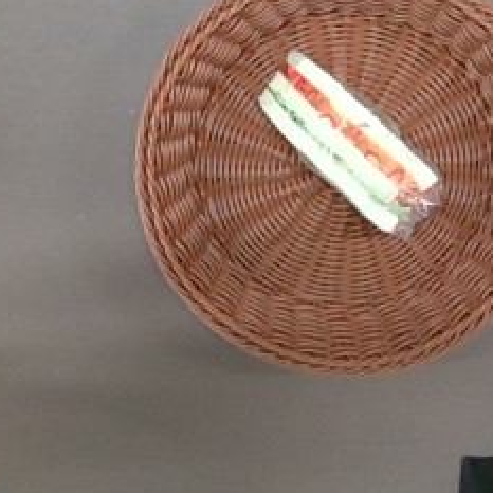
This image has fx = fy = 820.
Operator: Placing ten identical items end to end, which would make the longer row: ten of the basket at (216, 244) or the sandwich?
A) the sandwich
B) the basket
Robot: B) the basket
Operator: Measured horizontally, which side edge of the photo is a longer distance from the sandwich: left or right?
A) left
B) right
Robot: A) left
